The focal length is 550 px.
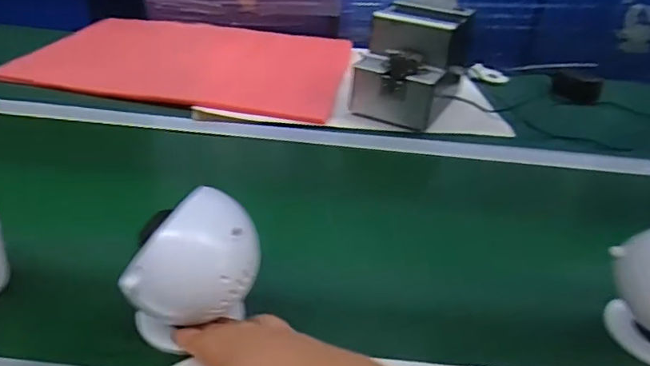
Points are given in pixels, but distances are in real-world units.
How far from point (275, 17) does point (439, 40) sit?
483 mm

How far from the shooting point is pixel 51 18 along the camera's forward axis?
2.298m

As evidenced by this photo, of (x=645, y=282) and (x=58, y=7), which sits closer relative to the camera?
(x=645, y=282)

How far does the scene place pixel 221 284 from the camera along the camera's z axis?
0.396 meters

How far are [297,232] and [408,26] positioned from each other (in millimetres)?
556

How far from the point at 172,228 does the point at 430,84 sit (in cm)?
49.9

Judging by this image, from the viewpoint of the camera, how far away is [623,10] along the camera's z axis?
3.807ft

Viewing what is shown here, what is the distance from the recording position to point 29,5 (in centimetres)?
222.3

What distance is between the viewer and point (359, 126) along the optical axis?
839mm

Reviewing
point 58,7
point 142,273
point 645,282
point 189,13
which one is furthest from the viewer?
point 58,7

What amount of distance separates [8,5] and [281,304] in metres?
1.854

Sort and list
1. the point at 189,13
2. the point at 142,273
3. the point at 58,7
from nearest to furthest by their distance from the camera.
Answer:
the point at 142,273, the point at 189,13, the point at 58,7

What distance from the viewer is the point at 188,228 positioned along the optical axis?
0.392 metres

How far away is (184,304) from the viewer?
1.296ft

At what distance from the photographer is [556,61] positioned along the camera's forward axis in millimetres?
1216

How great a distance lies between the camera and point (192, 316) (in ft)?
1.317

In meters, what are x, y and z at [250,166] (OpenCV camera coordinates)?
(-0.169, -0.037, 1.226)

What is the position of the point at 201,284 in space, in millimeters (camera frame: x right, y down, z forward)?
(-90, 75, 395)

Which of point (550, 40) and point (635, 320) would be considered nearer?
point (635, 320)

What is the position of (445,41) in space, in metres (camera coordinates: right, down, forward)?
(0.172, -0.204, 0.793)

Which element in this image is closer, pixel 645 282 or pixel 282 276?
pixel 645 282

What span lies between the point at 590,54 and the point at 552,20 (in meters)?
0.118

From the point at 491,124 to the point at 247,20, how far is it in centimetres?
57.3
